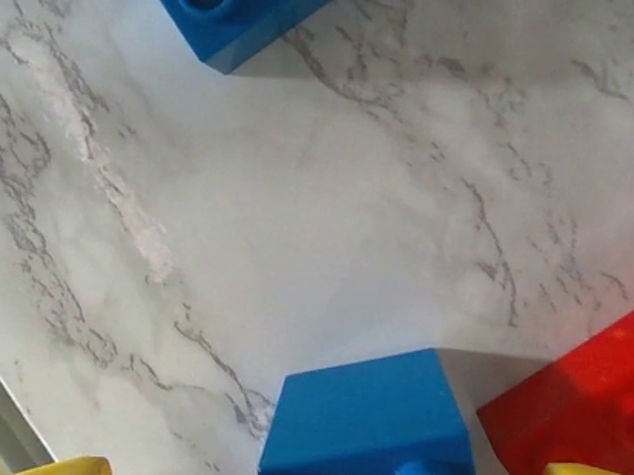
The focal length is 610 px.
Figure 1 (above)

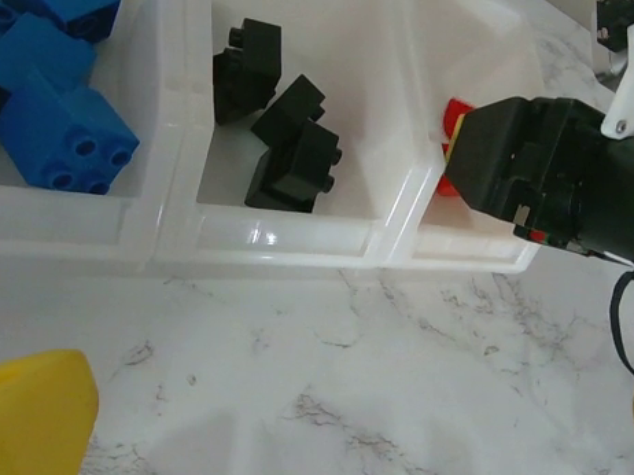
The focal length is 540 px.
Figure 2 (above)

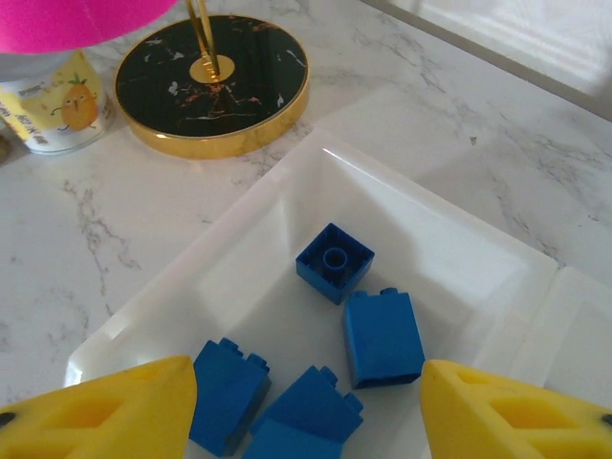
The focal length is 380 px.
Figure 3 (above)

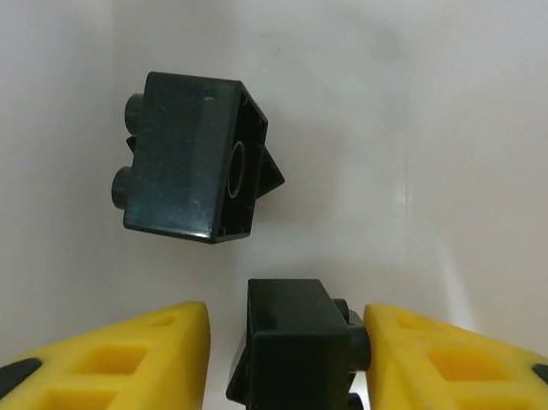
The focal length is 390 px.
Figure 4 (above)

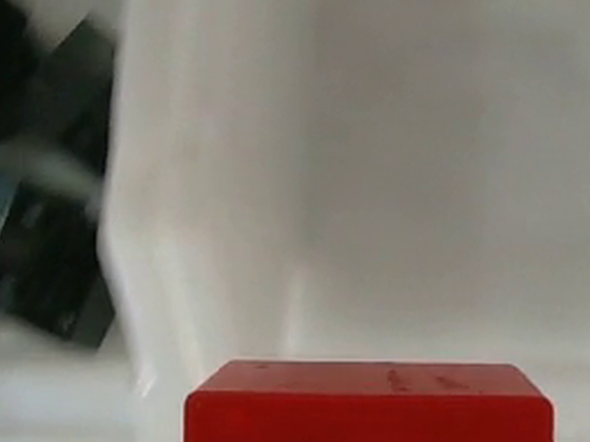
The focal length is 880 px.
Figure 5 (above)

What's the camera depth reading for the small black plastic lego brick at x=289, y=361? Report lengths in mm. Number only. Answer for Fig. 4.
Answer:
74
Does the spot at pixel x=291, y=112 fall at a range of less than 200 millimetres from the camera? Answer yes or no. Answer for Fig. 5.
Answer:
No.
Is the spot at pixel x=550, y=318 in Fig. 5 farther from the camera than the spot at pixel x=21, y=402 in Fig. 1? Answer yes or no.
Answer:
Yes.
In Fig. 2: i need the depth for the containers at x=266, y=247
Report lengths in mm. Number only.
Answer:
255
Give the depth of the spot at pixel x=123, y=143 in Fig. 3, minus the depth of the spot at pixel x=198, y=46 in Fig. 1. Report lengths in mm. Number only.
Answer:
188
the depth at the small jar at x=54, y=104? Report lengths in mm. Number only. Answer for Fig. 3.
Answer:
251
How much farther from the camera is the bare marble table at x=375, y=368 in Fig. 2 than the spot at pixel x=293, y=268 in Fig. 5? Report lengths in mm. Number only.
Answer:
76
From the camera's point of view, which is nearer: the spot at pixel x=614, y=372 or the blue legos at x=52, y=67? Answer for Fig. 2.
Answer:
blue legos at x=52, y=67
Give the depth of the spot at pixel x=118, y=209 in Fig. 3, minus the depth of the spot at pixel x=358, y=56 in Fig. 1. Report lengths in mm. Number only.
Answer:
140
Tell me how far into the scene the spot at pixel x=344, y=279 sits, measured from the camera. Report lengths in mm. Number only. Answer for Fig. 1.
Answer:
122
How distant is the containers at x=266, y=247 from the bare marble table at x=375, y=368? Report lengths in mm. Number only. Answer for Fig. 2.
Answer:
105
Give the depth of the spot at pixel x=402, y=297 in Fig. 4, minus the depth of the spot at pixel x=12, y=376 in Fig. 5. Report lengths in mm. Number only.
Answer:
-63
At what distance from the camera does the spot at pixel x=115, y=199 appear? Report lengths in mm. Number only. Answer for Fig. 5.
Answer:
164
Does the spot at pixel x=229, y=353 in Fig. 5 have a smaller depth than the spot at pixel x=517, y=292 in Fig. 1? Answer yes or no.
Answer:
No.
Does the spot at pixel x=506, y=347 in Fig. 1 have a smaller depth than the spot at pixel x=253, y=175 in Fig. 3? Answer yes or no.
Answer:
Yes.
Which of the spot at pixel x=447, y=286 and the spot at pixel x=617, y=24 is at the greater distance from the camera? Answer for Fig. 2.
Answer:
spot at pixel x=447, y=286
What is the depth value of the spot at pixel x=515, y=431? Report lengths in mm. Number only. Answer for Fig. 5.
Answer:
68
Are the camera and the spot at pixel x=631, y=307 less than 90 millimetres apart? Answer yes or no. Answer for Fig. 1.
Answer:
No.
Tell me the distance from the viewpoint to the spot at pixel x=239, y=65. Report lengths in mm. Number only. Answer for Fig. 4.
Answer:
129
